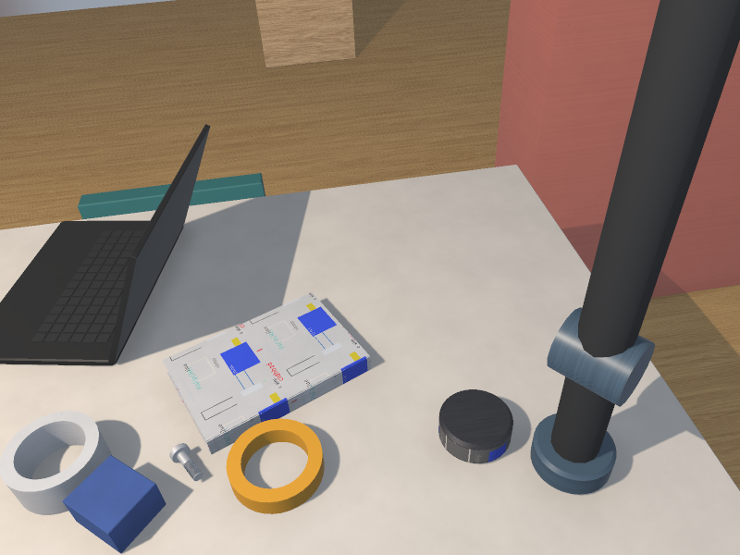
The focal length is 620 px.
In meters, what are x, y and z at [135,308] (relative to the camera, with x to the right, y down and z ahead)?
(-0.324, 0.043, 0.855)

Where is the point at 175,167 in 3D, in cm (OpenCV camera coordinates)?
(-81.2, -45.7, 258.2)

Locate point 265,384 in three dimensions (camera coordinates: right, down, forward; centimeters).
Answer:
(-13.1, 13.4, 77.7)

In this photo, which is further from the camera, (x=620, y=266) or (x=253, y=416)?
(x=253, y=416)

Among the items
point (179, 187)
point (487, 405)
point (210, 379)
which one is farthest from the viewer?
point (179, 187)

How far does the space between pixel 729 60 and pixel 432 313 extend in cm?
55.9

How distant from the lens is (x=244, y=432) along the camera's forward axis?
2.380 ft

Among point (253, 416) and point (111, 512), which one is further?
point (253, 416)

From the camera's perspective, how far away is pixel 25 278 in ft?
3.225

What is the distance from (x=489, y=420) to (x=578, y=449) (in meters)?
0.103

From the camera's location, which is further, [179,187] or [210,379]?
[179,187]

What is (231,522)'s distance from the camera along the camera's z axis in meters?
0.667

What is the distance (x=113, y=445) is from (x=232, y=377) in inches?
6.30

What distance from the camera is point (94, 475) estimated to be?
66.8cm

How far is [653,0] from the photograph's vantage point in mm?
1267

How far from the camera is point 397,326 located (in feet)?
2.886

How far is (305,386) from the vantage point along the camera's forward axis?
2.531ft

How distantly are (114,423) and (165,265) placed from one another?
31.1 centimetres

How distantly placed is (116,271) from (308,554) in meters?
0.570

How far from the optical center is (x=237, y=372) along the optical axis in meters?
0.794

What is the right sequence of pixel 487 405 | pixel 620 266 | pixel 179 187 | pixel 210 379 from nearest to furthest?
pixel 620 266 < pixel 487 405 < pixel 210 379 < pixel 179 187

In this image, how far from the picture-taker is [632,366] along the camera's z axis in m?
0.543

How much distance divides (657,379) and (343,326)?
0.419 m
